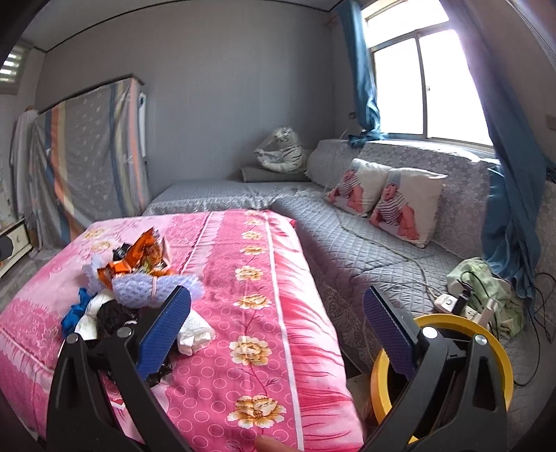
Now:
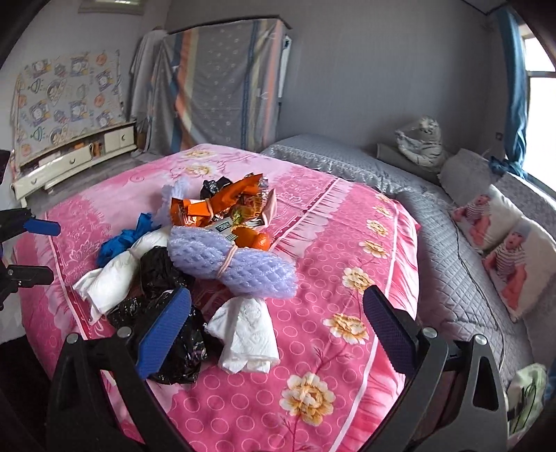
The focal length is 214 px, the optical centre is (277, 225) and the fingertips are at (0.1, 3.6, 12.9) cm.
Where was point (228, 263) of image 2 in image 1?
[155, 287]
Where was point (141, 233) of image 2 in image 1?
[86, 302]
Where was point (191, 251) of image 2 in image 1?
[130, 288]
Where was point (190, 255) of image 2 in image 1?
[131, 291]
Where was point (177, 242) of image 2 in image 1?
[120, 285]
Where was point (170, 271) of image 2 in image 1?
[122, 311]
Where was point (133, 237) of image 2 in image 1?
[82, 307]
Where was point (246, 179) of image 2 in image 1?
[143, 235]
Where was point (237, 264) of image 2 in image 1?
[160, 286]
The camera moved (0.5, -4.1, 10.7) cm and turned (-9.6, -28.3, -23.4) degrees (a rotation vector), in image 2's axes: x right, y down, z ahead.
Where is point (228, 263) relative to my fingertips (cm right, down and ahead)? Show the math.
Match in image 1: (155, 287)
Lens distortion: significant, but it mostly cancels in the depth
Without the rotation = (155, 287) rotated by (9.6, 28.3, 23.4) degrees = (265, 219)
Shift in y = 219 - 263 = -44 px
Pixels from centre = 219 - 225 = -6 px
Depth = (focal length * move down - pixels from centre * move ahead) / shift = (214 * (-4.1) - (-6) * 10.7) / (-44) = (-877.4 - (-64.2)) / (-44) = -813.2 / (-44) = 18.5 cm
Right of the camera: about -4.4 cm
Down from the camera: about 3.3 cm
Offset = (right, down, depth) - fingertips = (-4.4, 3.3, 18.5) - (0.1, 3.6, 12.9) = (-4.5, -0.3, 5.6) cm
Between the fingers? no
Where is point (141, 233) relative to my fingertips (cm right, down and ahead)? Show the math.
Match in image 1: (86, 302)
Lens distortion: too large to triangulate
Estimated depth: about 25.3 cm
Right of the camera: about -18.9 cm
Down from the camera: about 1.1 cm
Offset = (right, down, depth) - fingertips = (-18.9, 1.1, 25.3) - (0.1, 3.6, 12.9) = (-19.0, -2.5, 12.4) cm
Between the fingers? no
